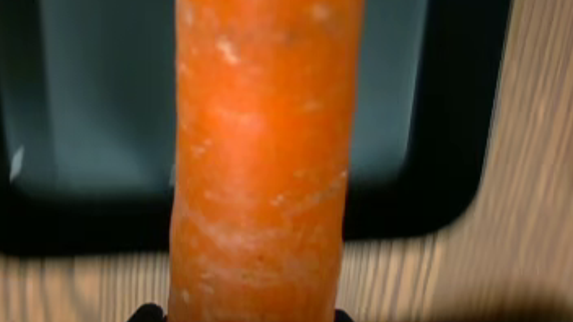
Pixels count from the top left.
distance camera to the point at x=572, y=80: 244 millimetres
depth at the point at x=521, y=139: 249 millimetres
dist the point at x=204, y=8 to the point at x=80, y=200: 165 millimetres
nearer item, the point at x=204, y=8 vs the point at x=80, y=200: The point at x=204, y=8
